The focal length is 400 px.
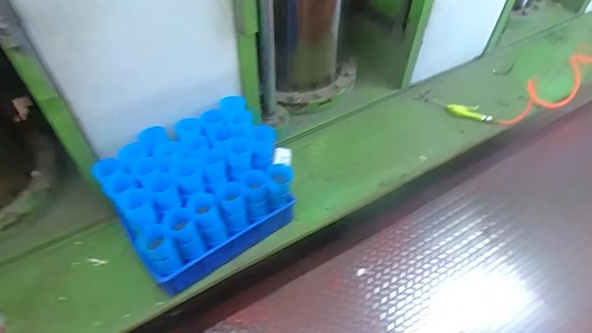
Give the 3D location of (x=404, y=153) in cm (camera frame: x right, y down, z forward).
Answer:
(37.8, -4.4, 138.5)

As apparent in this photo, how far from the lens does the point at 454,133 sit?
1.410m

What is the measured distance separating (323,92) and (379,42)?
26.8cm

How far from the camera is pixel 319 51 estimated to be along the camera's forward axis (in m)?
1.333

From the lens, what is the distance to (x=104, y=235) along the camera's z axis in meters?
1.096

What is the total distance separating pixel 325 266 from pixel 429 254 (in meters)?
0.409

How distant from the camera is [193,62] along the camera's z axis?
3.310 feet

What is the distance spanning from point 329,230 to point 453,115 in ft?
2.097

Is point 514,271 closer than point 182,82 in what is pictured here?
No

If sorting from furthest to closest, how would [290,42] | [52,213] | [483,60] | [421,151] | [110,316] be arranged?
[483,60] > [421,151] > [290,42] > [52,213] > [110,316]

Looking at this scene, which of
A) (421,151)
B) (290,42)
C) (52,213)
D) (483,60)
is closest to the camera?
(52,213)

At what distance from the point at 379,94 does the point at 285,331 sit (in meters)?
0.896

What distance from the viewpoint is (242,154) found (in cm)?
95.2

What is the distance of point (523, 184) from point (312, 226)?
1.148m

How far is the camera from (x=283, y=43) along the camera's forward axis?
1239mm

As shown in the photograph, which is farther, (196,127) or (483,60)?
(483,60)

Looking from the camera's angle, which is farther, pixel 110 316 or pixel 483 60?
pixel 483 60

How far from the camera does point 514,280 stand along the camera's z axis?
1.465 meters

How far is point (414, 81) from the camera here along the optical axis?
4.797 ft

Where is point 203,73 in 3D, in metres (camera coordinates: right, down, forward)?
(-0.241, -0.241, 1.031)

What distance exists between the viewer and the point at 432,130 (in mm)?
1421

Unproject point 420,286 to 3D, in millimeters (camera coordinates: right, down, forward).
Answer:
(462, 444, 1473)

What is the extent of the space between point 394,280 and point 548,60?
1.054 m
